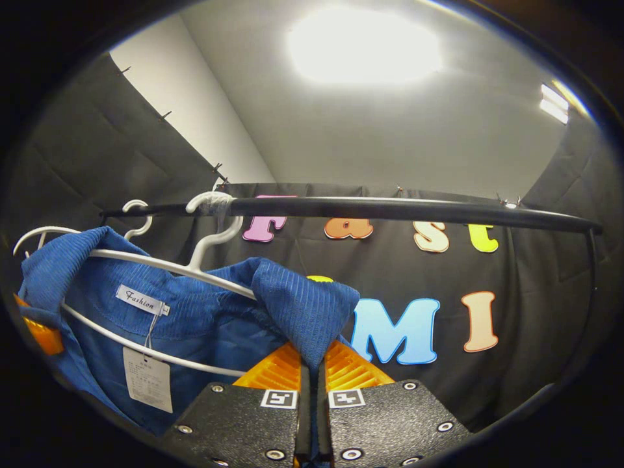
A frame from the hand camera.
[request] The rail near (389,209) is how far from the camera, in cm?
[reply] Roughly 13.9 cm.
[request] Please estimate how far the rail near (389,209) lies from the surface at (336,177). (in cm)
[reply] ~278.4 cm
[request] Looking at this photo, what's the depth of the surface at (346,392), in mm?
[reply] Close to 61 mm.
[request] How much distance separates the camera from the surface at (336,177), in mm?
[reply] Approximately 2770 mm.
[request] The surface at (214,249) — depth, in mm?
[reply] Around 982 mm.
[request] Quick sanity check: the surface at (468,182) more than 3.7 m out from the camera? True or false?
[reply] false
